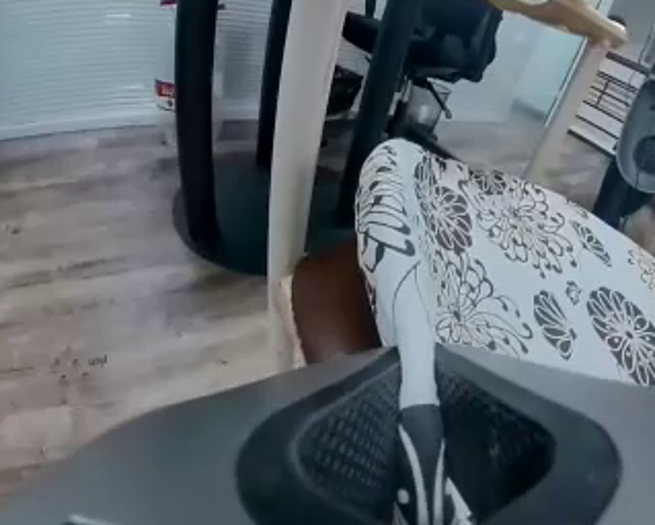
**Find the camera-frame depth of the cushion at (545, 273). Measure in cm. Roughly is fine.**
23cm.

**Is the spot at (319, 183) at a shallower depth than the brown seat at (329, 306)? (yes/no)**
No.

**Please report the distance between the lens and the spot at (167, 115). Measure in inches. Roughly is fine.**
38in.

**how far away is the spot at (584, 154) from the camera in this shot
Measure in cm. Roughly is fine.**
186cm.

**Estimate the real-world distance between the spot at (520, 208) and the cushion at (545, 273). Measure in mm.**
87mm.

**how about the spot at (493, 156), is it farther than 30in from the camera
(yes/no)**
Yes.

